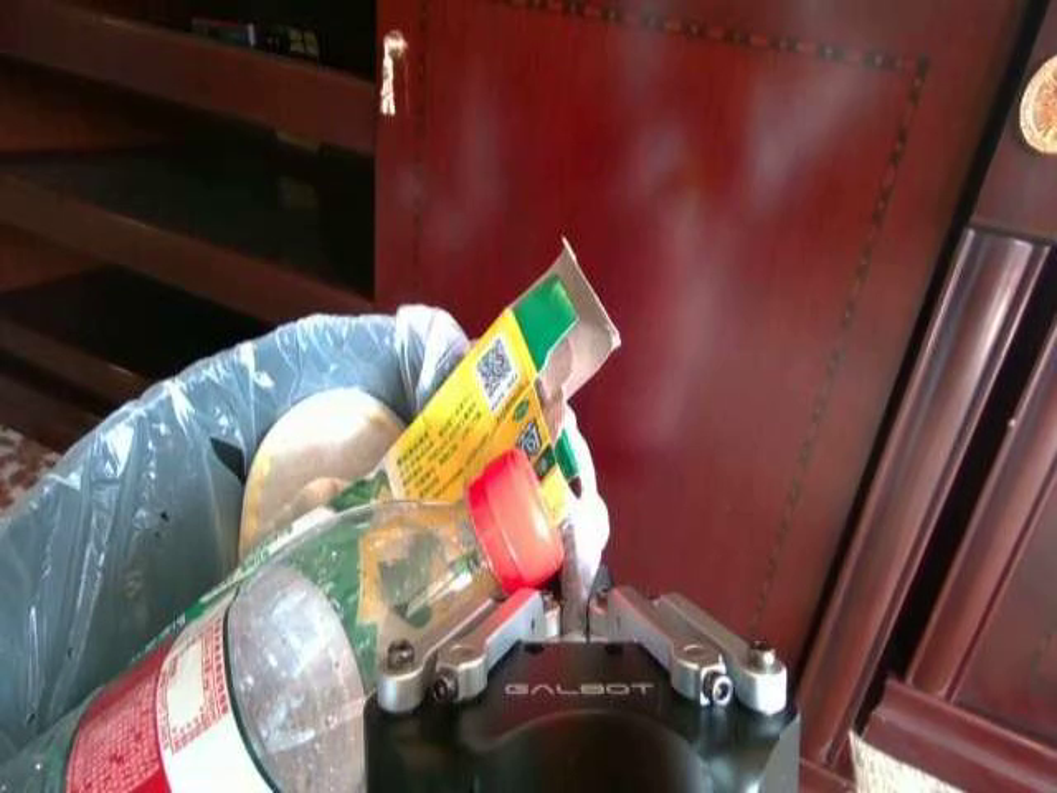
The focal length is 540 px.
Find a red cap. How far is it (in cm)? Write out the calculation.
Pixel: (519, 541)
Edges: (478, 536), (544, 509)
Apparent size = √((544 - 478)² + (536 - 509)²) = 71 px
Actual size ≈ 2.0 cm
Distance = focal length · actual size / apparent size = 540 · 2.0 / 71 = 15.2 cm
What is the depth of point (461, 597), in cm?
15.9
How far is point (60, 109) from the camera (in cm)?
84.2
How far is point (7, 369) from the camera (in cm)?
75.9
